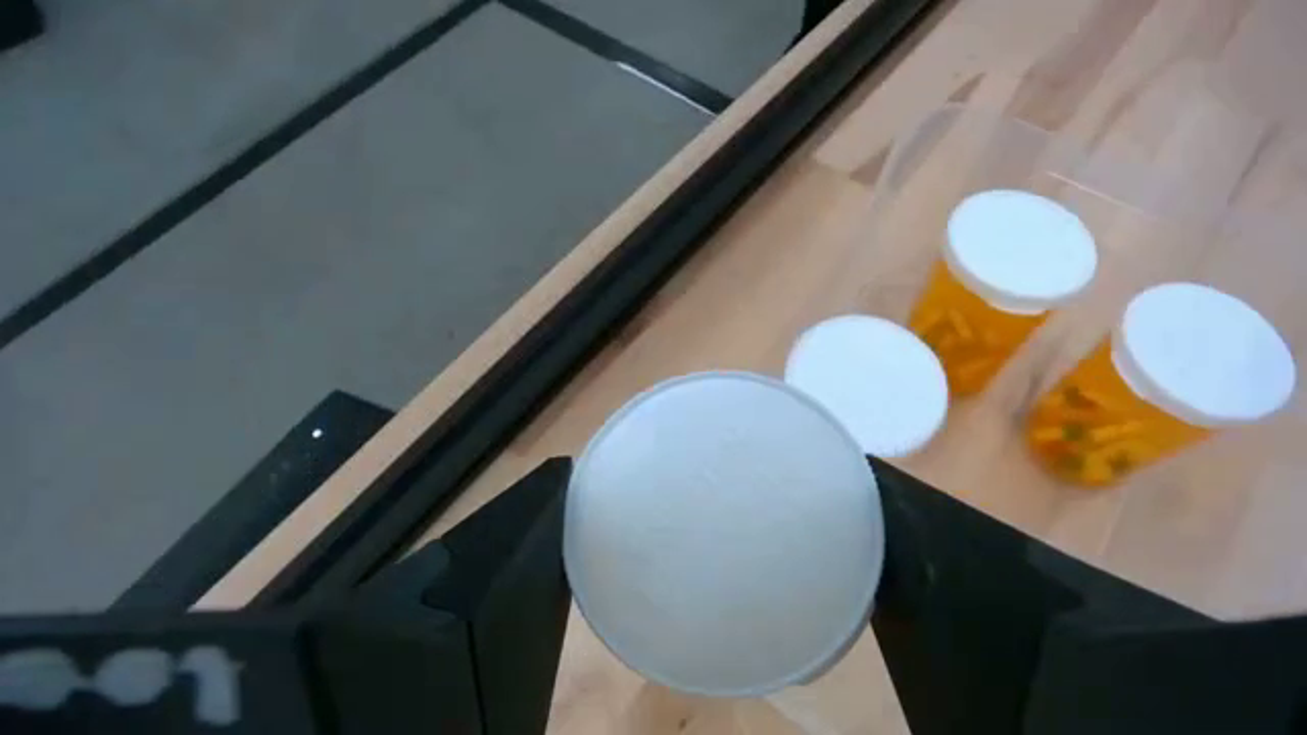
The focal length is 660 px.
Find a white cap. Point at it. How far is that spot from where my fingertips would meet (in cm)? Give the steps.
Where the fingertips would meet: at (720, 490), depth ≈ 11.0 cm
White cap: at (719, 533), depth ≈ 8.9 cm
Ahead = object depth - fingertip depth = 8.9 - 11.0 = -2.1 cm
Right of the fingertips ≈ -0.2 cm
Down from the fingertips ≈ 0.2 cm
Distance = sqrt(ahead^2 + right^2 + down^2) = sqrt((-2.1)^2 + (-0.2)^2 + 0.2^2) = 2.1 cm
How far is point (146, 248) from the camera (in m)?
1.416
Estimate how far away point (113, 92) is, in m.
1.648
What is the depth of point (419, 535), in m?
0.239
